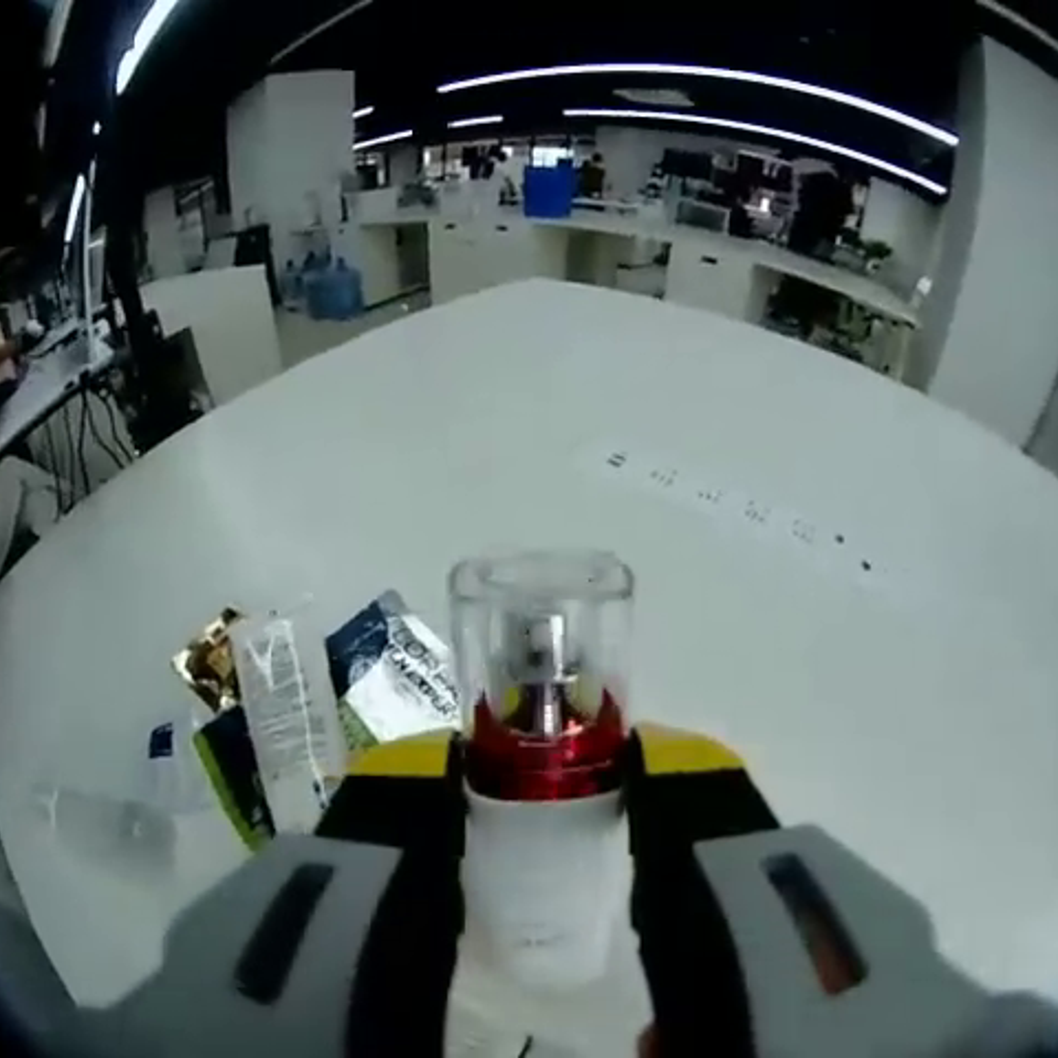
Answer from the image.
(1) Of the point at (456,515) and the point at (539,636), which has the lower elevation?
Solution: point at (456,515)
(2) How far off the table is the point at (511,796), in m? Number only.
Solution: 0.116
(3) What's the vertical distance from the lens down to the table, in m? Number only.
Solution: 0.219
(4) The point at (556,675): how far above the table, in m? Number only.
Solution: 0.132
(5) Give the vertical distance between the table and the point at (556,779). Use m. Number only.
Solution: 0.119
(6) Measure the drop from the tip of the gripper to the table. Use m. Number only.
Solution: 0.092
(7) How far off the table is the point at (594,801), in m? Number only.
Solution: 0.115
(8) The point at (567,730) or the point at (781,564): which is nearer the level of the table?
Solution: point at (781,564)
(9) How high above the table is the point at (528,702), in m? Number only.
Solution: 0.128
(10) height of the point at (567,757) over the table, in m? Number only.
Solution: 0.122
